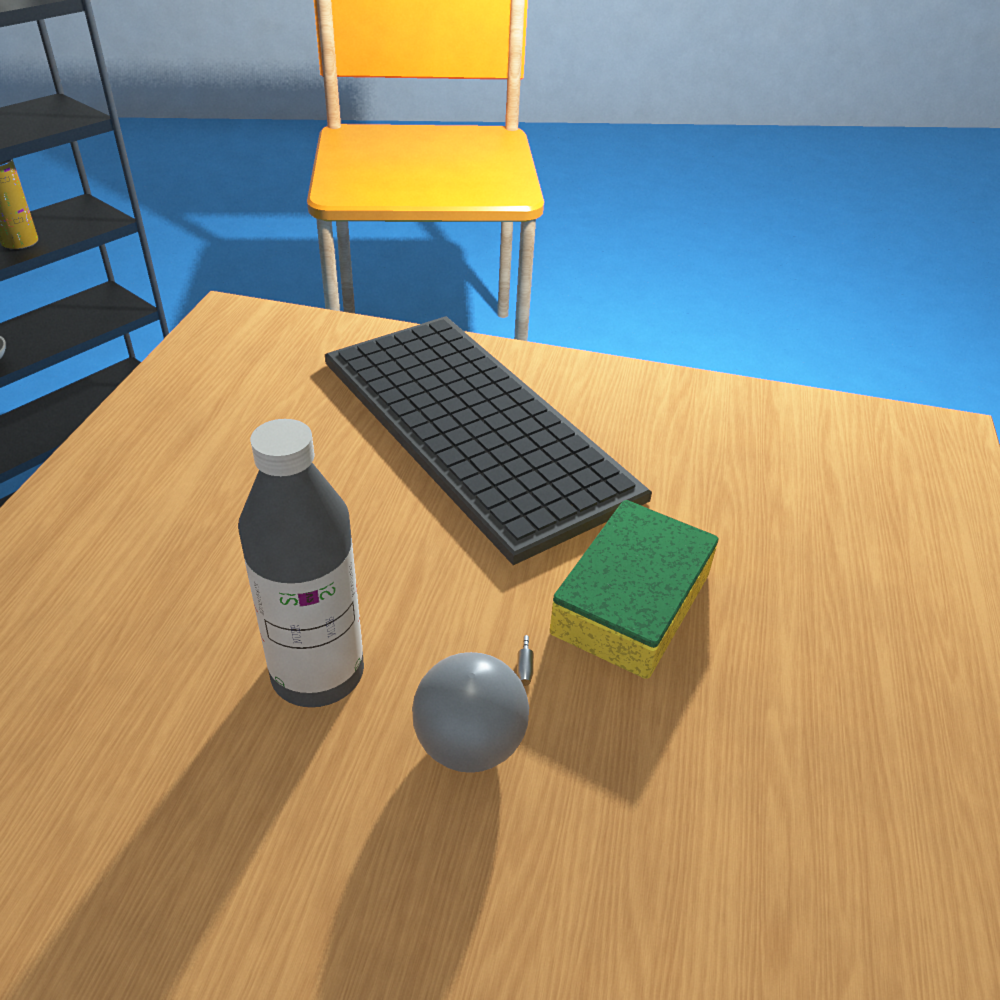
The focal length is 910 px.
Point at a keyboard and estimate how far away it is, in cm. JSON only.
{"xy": [486, 437], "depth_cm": 73.3}
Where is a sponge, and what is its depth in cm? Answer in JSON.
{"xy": [633, 587], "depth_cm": 58.8}
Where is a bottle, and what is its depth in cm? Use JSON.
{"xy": [301, 570], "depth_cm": 47.5}
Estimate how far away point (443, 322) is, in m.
0.861
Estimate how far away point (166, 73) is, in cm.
307.8
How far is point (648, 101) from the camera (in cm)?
326.6
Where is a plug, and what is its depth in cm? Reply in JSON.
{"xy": [525, 663], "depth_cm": 57.3}
